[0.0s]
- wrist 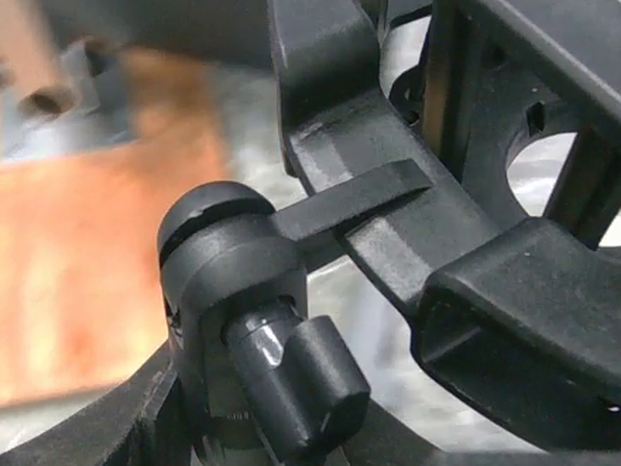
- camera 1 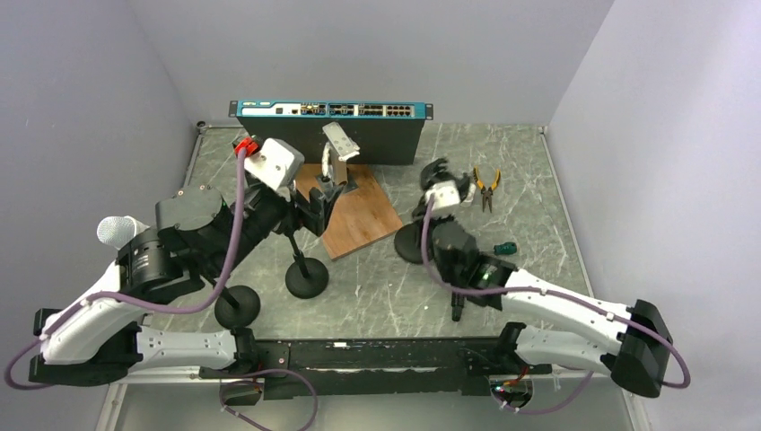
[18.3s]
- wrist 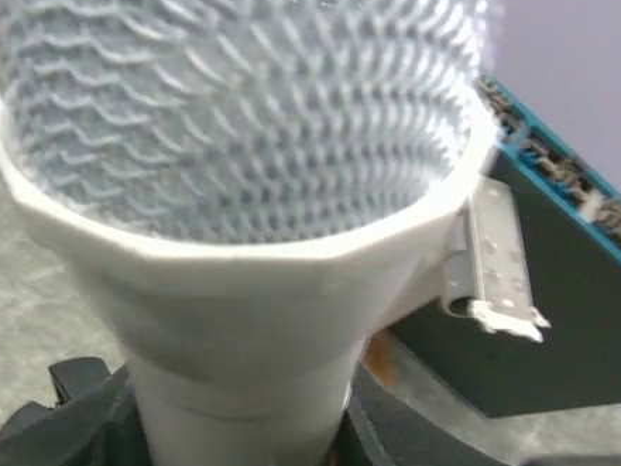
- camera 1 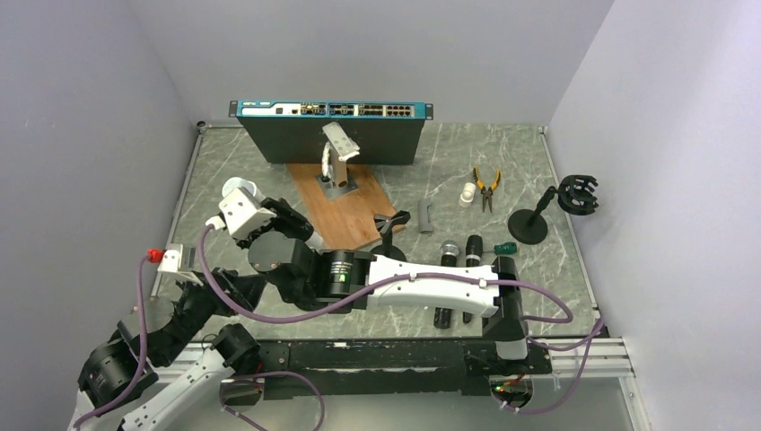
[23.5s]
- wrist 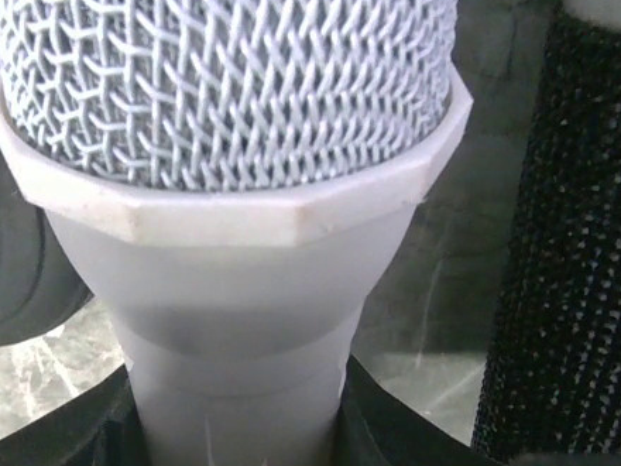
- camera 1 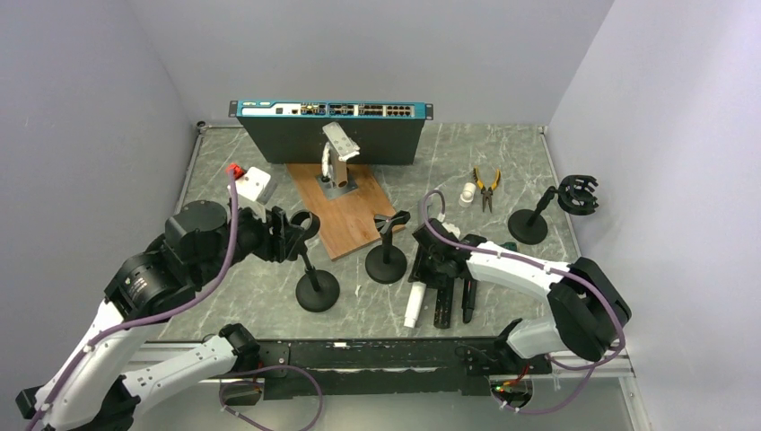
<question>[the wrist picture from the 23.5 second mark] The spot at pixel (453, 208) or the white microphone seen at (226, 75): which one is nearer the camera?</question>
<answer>The white microphone seen at (226, 75)</answer>
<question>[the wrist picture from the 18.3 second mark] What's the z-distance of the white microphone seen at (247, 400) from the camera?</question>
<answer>84mm</answer>
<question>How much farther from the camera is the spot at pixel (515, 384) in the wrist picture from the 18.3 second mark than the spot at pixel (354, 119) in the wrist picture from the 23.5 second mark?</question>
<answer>520mm</answer>
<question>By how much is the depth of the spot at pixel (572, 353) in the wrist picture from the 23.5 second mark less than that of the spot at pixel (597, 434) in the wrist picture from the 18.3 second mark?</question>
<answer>667mm</answer>
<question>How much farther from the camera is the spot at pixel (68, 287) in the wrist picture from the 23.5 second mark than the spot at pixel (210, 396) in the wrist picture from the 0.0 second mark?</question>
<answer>49mm</answer>
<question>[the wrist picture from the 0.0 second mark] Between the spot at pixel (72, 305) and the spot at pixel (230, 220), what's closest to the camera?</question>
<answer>The spot at pixel (230, 220)</answer>
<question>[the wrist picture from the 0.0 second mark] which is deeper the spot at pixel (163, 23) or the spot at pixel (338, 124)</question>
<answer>The spot at pixel (163, 23)</answer>
